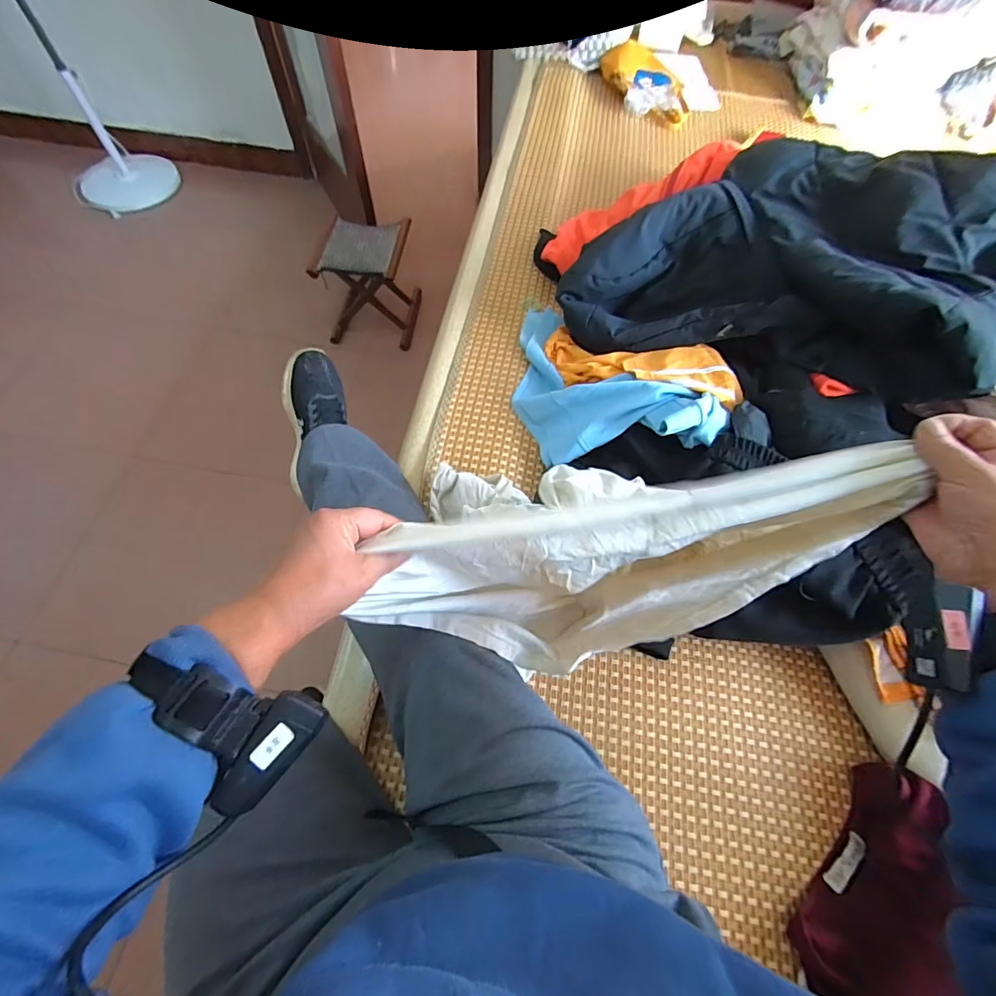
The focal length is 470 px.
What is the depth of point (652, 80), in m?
1.25
